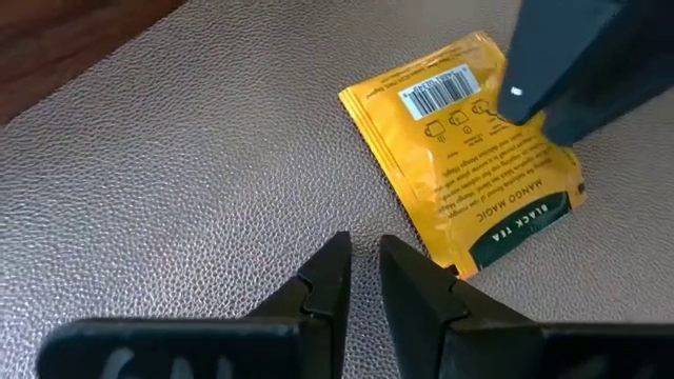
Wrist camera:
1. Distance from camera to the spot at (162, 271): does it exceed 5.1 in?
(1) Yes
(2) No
2
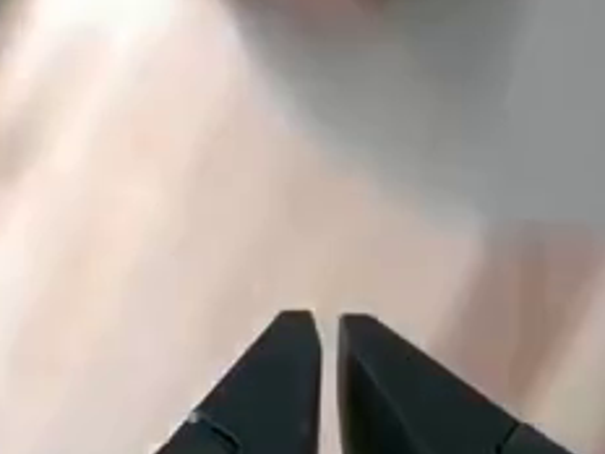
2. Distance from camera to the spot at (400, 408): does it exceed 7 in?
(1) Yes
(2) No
2
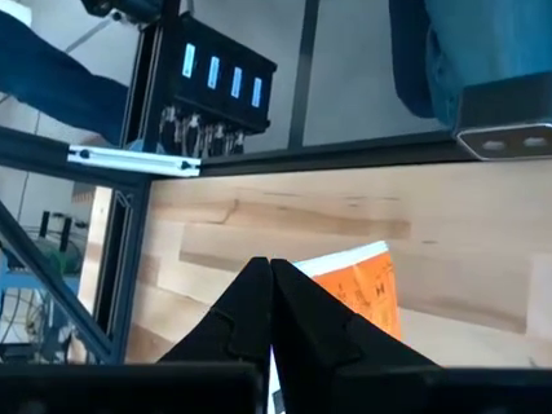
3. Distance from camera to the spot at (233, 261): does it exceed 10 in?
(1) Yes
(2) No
1
